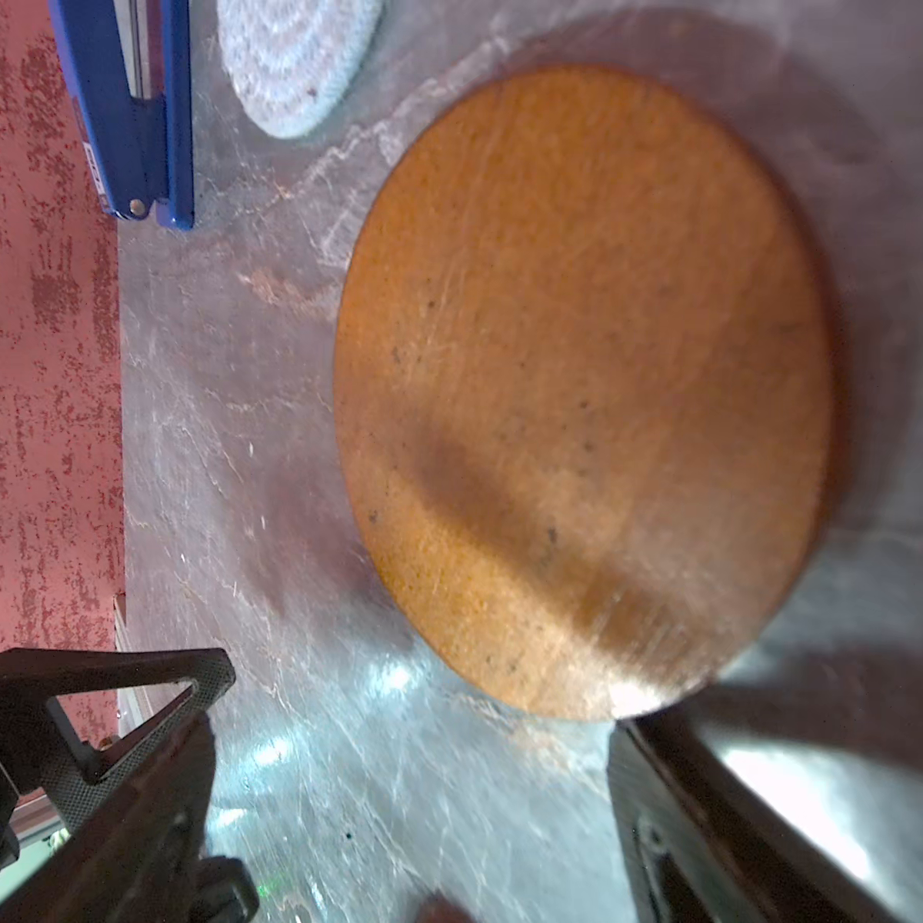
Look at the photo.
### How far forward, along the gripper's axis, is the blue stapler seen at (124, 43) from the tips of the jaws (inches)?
7.9 in

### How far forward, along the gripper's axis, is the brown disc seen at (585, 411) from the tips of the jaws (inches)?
0.7 in

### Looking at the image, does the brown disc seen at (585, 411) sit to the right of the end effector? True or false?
True

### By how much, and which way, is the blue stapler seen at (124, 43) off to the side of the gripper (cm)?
11.2 cm to the left

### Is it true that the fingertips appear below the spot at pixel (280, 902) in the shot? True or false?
False

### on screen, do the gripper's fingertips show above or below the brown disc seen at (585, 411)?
Below

